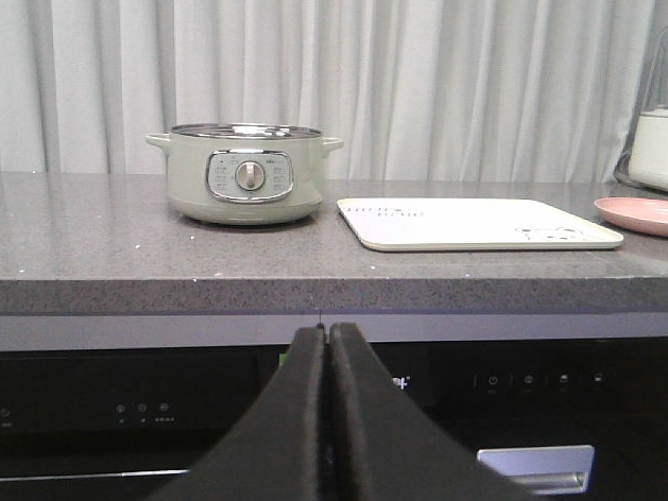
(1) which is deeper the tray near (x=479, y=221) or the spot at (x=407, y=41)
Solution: spot at (x=407, y=41)
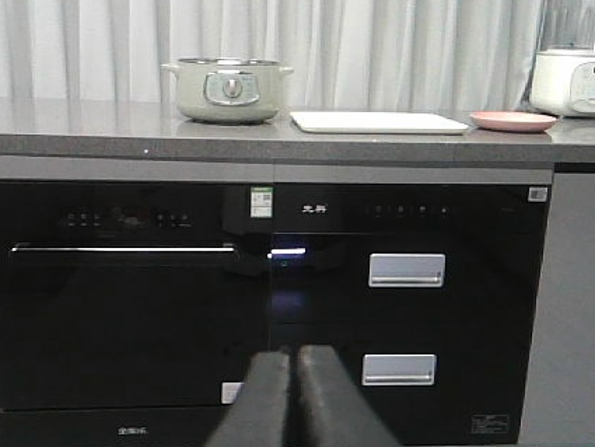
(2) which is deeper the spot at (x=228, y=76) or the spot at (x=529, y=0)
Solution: spot at (x=529, y=0)
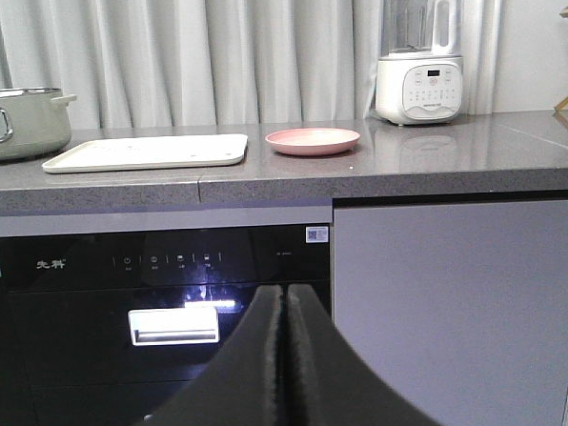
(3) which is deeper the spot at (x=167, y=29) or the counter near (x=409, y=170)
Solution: spot at (x=167, y=29)
